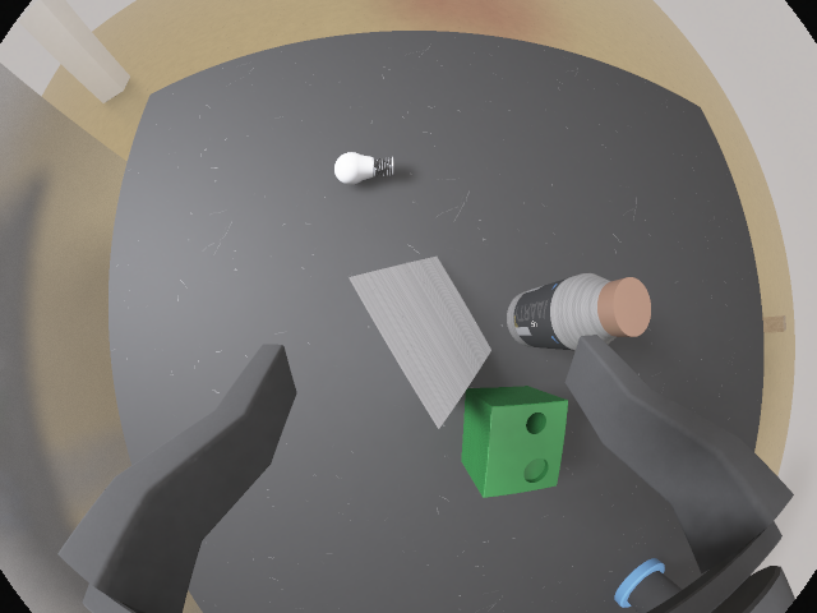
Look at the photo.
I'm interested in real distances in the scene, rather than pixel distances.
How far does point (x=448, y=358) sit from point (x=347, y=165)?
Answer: around 16 cm
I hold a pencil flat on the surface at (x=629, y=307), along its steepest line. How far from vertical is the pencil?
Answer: around 90 deg
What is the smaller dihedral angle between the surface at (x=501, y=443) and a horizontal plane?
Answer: around 0 deg
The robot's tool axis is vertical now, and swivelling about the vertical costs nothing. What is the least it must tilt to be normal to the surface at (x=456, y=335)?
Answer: around 52 deg
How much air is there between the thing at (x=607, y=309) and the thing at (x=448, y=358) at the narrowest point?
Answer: around 2 cm
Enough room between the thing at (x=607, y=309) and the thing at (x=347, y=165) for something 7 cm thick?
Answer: yes
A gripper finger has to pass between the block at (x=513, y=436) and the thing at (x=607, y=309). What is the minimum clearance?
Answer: around 3 cm
